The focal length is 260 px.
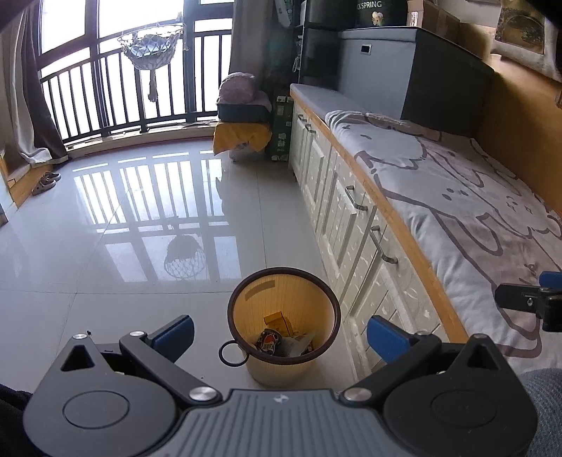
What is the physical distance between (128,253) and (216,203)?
0.500m

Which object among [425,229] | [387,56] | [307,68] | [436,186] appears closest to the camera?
[425,229]

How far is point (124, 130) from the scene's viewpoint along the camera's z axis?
1.771m

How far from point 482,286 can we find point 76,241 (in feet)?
4.834

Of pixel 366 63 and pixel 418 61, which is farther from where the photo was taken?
pixel 366 63

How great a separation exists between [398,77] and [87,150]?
2.387 metres

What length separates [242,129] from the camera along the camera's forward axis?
138.1 centimetres

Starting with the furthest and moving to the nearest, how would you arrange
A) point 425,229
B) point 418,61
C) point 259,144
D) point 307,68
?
1. point 259,144
2. point 307,68
3. point 418,61
4. point 425,229

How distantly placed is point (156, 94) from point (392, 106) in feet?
4.193

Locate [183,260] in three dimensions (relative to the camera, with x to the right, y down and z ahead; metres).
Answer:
(-0.378, 0.016, 0.975)

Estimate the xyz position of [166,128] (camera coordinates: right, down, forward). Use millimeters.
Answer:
(-934, -1042, 1818)

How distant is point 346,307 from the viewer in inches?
28.22

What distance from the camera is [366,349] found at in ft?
1.875

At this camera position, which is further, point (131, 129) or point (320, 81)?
point (131, 129)

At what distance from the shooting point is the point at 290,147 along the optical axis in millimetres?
1425

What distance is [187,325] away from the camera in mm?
129

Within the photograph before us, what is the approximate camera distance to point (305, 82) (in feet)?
3.899

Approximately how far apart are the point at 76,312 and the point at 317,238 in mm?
981

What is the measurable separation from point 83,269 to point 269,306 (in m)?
0.842

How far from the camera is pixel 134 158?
165.7 centimetres

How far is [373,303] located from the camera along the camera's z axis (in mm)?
547

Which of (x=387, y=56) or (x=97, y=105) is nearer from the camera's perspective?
(x=387, y=56)

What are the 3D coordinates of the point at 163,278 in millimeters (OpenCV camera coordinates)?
(-434, 84, 902)
